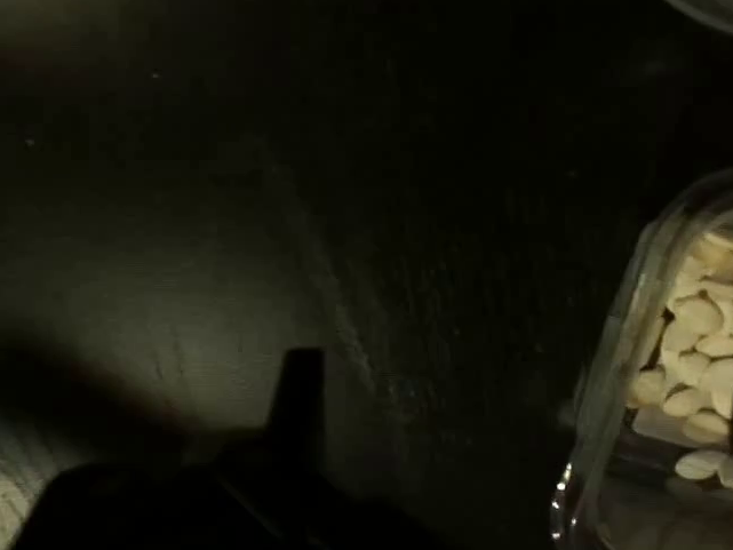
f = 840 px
Q1. Checking: how far is the point at (651, 226) from my camera right now, in cm? Roughly is fine.
A1. Around 30 cm.

Q2. How far from the camera would you say the point at (259, 350) is, in cm? Roughly is fine.
A2. Around 31 cm.

Q3. How far into the scene is the point at (256, 384), counting from the camera, in cm? Roughly is fine.
A3. Around 31 cm.

Q4. Work out how far the point at (504, 18) is from the camera's viewpoint. (in cm) Roughly is fine.
A4. Around 28 cm.

Q5. Estimate the distance from the camera to the point at (589, 33). (in cm) Roughly is fine.
A5. Around 28 cm.

Q6. Estimate how far from the lens the point at (182, 226) is. (in cm) Roughly is fine.
A6. Around 29 cm.

Q7. Looking at this photo, what's the depth of the point at (711, 40), in cm? Roughly is fine.
A7. Around 28 cm.

